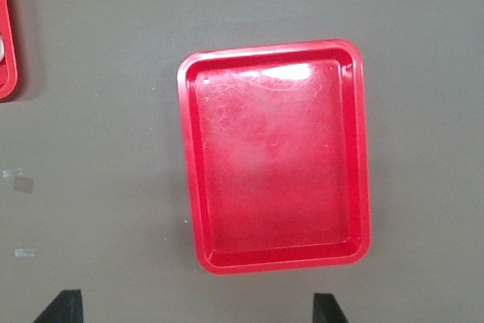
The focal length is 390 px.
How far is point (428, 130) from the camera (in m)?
0.589
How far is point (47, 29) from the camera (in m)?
0.581
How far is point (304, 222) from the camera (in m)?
0.612
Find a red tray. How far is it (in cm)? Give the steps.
Pixel: (272, 113)
Endpoints: (267, 47), (287, 269)
Size in the image = √((287 − 267)² + (269 − 47)²) = 223 px
Physical size ≈ 32.9 cm
Depth = focal length × physical size ÷ size in the image = 390 × 32.9 ÷ 223 = 57.5 cm
